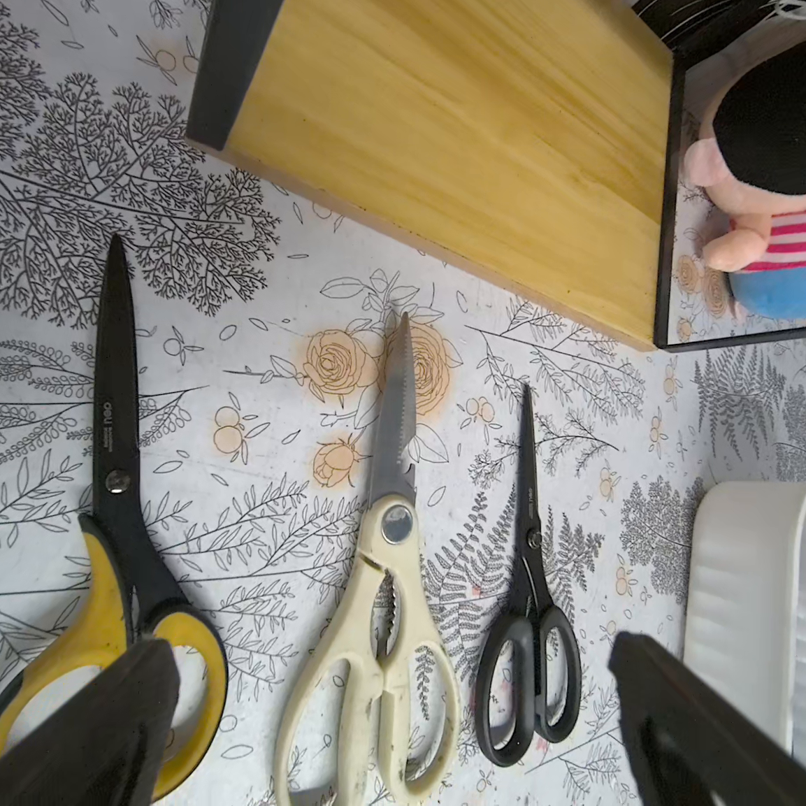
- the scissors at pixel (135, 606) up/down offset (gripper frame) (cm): down 4
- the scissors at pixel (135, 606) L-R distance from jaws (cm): left 8
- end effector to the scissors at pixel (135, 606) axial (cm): 4
